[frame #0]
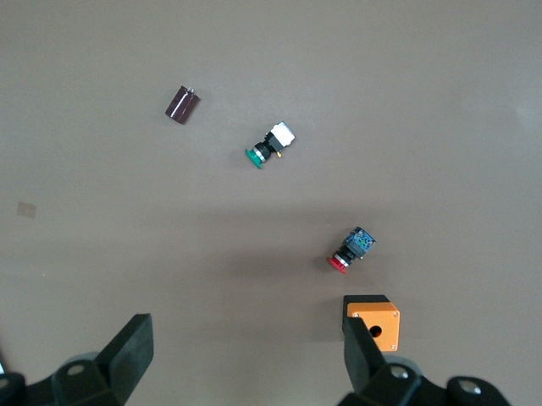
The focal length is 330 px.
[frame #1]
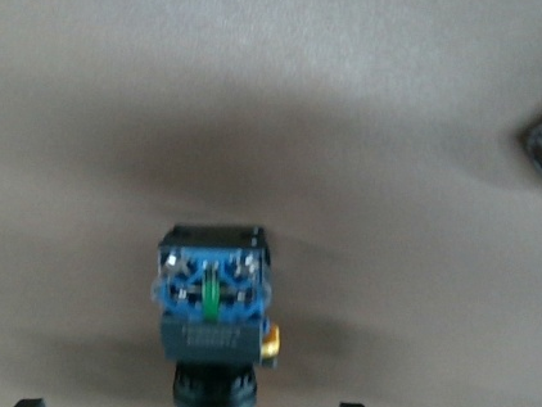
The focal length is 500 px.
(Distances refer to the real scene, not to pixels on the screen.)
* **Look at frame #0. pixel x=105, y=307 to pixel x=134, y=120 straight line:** 33.2 cm
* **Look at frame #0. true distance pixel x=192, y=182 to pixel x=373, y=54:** 36.0 cm
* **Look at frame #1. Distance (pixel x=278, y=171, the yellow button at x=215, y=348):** 6.2 cm
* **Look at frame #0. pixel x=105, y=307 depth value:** 57.7 cm
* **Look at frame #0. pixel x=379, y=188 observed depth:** 55.5 cm
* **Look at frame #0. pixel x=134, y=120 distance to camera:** 52.9 cm
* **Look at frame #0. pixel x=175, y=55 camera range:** 51.6 cm
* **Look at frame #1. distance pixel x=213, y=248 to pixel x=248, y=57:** 6.2 cm
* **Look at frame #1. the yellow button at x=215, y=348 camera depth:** 15.6 cm
